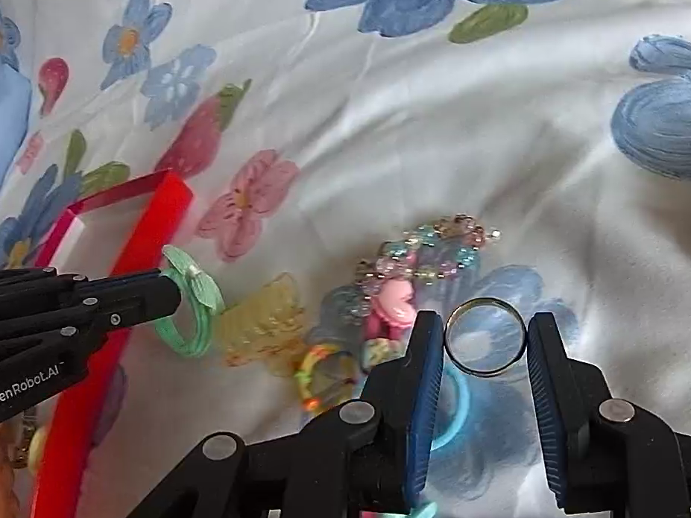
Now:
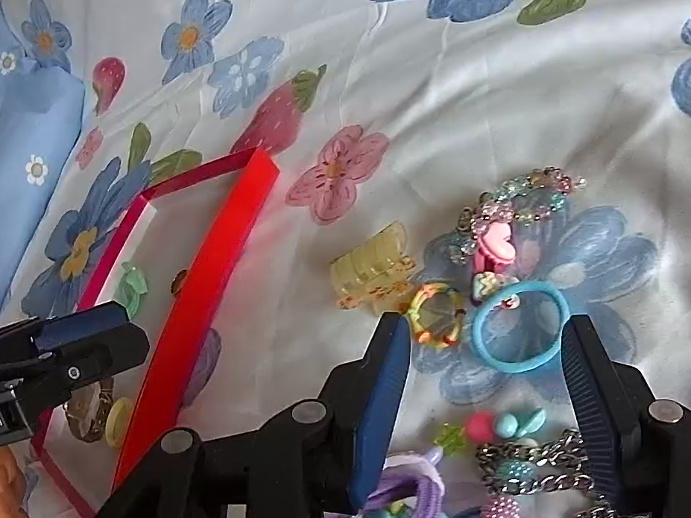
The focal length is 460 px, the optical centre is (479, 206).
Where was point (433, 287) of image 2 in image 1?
[326, 347]
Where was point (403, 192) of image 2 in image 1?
[305, 233]
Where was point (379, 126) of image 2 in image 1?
[291, 153]
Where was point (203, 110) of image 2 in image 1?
[135, 121]
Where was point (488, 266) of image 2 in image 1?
[382, 331]
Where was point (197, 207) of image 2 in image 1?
[116, 227]
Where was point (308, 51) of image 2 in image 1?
[236, 63]
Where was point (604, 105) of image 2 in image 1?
[529, 142]
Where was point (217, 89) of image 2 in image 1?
[149, 99]
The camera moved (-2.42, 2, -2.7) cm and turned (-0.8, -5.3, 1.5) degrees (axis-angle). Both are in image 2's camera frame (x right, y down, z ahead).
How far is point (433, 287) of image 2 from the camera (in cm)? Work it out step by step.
Match in image 1: (326, 347)
Lens distortion: too large to triangulate
Depth ≈ 20.6 cm
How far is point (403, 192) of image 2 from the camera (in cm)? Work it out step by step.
Match in image 1: (305, 233)
Lens distortion: too large to triangulate
Depth ≈ 25.6 cm
